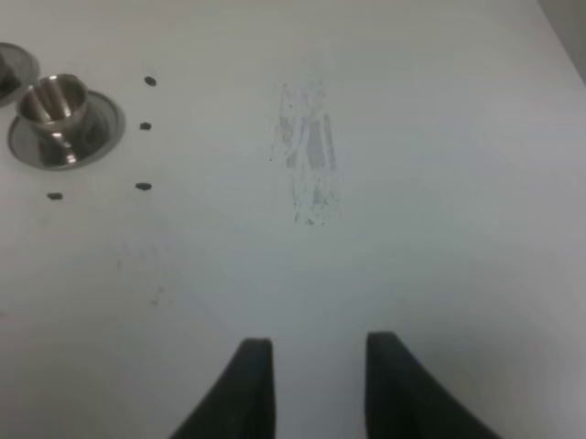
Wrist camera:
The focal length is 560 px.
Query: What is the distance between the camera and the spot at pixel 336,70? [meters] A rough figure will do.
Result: 0.55 meters
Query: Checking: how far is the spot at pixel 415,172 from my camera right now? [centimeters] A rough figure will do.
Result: 48 centimeters
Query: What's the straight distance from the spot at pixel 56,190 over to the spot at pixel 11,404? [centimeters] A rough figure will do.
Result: 17 centimeters
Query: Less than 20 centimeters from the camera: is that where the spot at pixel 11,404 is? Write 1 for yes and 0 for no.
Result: 0
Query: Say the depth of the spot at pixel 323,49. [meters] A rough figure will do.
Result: 0.56 meters
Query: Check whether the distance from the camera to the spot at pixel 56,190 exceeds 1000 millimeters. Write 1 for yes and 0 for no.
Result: 0
